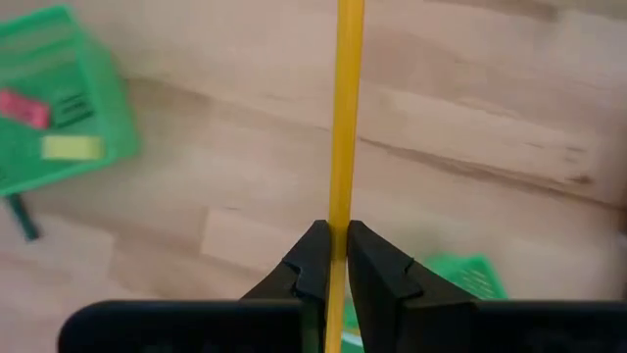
How far away does the spot at pixel (92,301) sit from the point where this was shot?
A) 12in
B) 22in
C) 42in
D) 6in
-> A
Estimate how far the spot at pixel (168,265) lies from the spot at pixel (98,154) in the physical scene.
A) 2in
B) 5in
C) 9in
-> B
Estimate the camera's range to the spot at pixel (553,92).
A) 14in
B) 5in
C) 7in
D) 10in
-> D
